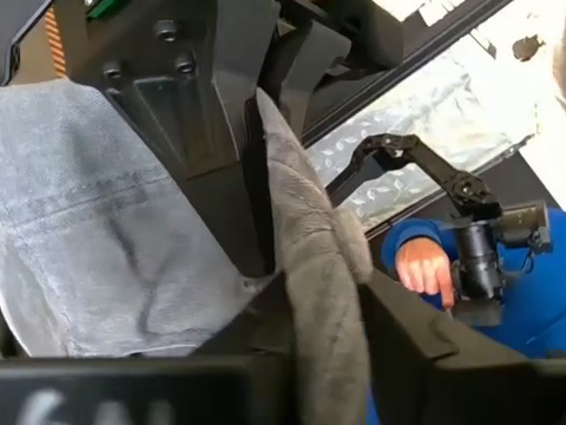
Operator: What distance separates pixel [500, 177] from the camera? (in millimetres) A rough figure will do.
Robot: about 2043 millimetres
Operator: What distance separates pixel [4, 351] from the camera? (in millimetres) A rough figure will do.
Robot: about 262 millimetres
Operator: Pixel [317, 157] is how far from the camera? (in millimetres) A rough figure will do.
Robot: about 2587 millimetres
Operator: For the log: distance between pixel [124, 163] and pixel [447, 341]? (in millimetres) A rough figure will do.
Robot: about 112 millimetres
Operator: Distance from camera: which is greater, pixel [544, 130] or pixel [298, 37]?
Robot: pixel [544, 130]
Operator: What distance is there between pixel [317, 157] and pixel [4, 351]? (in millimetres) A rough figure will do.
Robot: about 2409 millimetres
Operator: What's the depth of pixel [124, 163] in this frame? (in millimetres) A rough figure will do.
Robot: about 130 millimetres
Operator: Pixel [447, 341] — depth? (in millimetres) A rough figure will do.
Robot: about 62 millimetres
